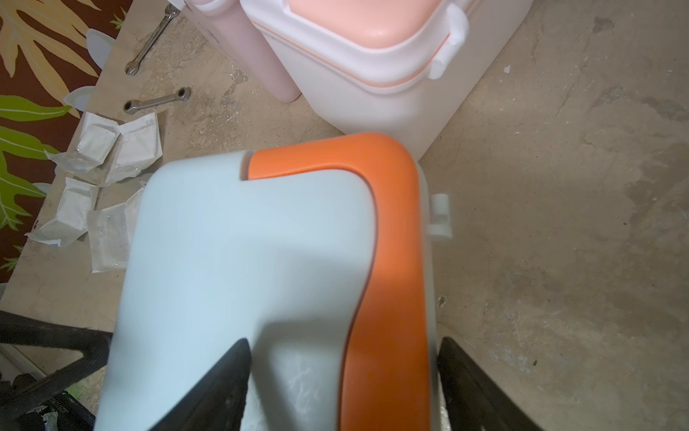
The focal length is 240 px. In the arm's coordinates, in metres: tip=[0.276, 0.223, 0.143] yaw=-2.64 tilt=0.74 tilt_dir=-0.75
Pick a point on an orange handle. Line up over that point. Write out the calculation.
Orange handle: at (392, 243)
Spot straight below the gripper: (343, 352)
Gap right in the image ≈ 0.022 m
Gap up in the image ≈ 0.038 m
Image right, in the arm's axes = (cos(yaw), sin(yaw)) = (cos(-2.64), sin(-2.64)) = (-0.877, -0.481)
Image up, in the arm's axes = (-sin(yaw), cos(yaw)) = (0.481, -0.877)
Move = gap right × image right + gap up × image up = 0.022 × (-0.877, -0.481) + 0.038 × (0.481, -0.877) = (-0.001, -0.044) m
New position = tip + move = (0.276, 0.223) + (-0.001, -0.044) = (0.275, 0.179) m
Length of the move = √((-0.001)² + (-0.044)²) = 0.044 m
Lined up to begin with (within 0.02 m)? 0.044 ≥ 0.02, so no
